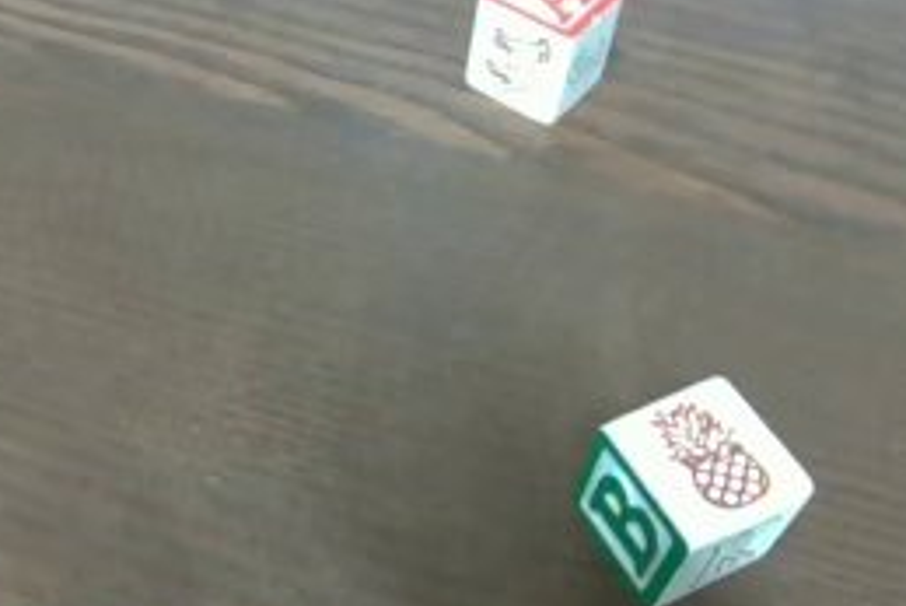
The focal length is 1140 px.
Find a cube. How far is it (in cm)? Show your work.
Location: (694, 481)
Edge pixels: (603, 541), (772, 435)
Size in the image = √((772 - 603)² + (541 - 435)²) = 199 px
Actual size ≈ 3.9 cm
Distance = focal length × actual size / size in the image = 1140 × 3.9 / 199 = 22.3 cm
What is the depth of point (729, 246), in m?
0.293
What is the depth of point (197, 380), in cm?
25.6
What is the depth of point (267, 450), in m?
0.246
